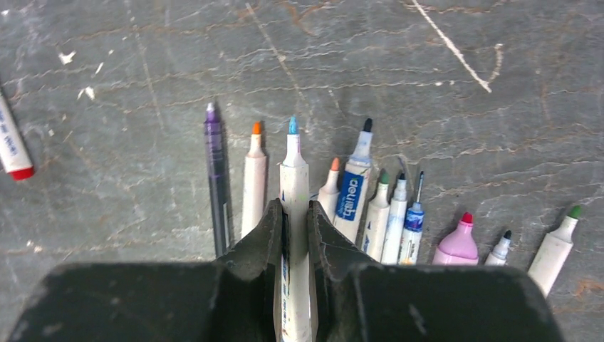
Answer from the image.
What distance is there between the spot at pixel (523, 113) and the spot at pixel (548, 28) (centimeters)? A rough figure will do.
Estimated: 4 centimeters.
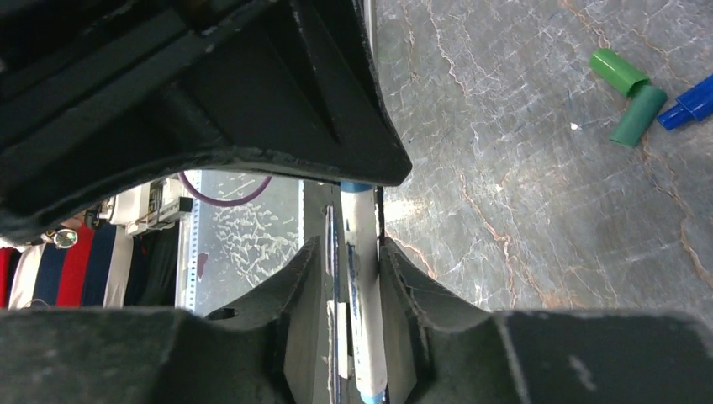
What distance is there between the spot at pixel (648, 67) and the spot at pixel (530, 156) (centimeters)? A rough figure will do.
Estimated: 7 centimeters.
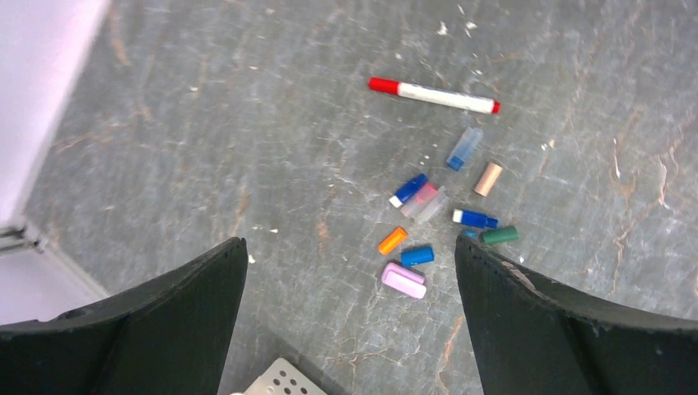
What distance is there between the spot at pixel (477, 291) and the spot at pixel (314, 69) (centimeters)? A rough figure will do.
Estimated: 30 centimeters.
